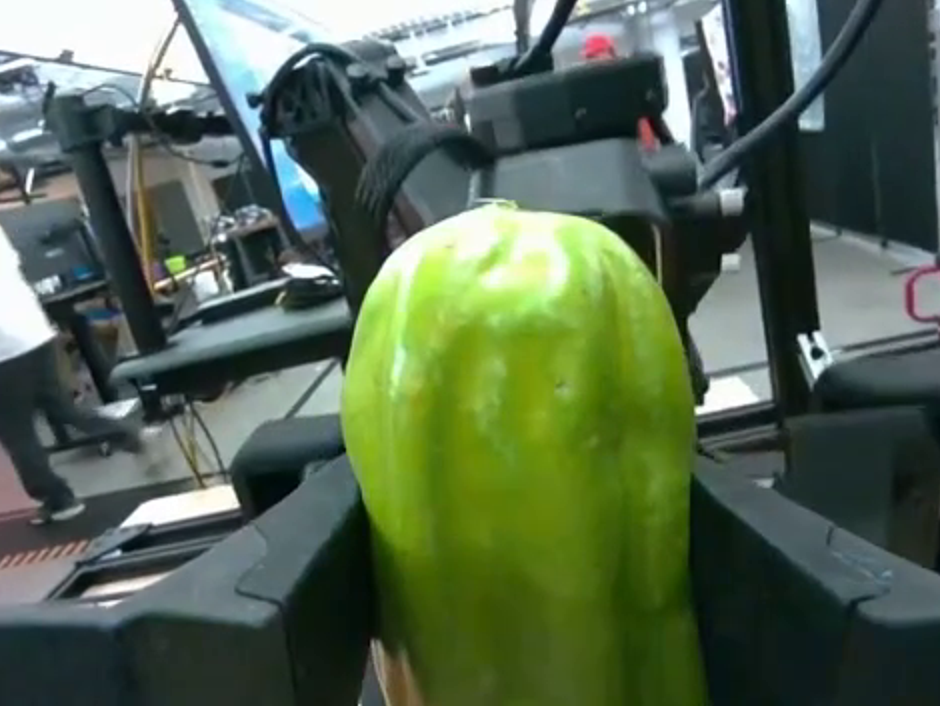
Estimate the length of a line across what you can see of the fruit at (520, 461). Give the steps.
True size ≈ 4.5 cm
Endpoints: (354, 468), (692, 454)
Size in the image = √((692 − 354)² + (468 − 454)²) = 338 px
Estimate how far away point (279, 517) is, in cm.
7.8
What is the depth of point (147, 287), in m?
1.024
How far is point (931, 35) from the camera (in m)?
3.156
